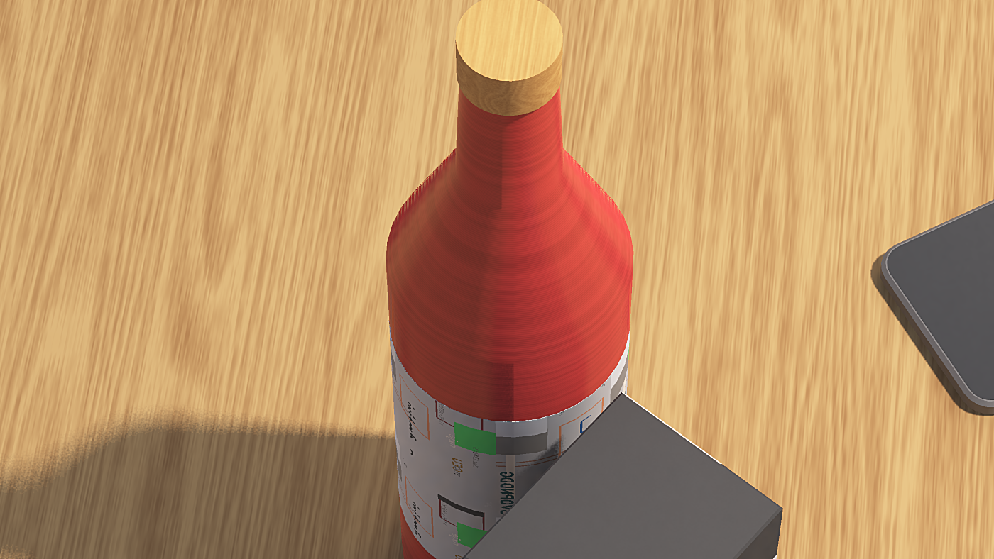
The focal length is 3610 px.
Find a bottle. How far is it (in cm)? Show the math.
Pixel: (500, 291)
Opposite edges: (386, 283), (632, 271)
Span in pixels = sqrt((632 - 386)^2 + (283 - 271)^2) = 246 px
Physical span ≈ 7.5 cm
Distance = focal length * physical span / span in pixels = 3610 * 7.5 / 246 = 110.1 cm
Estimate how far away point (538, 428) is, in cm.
112.3
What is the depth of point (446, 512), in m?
1.18
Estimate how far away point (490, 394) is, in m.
1.10
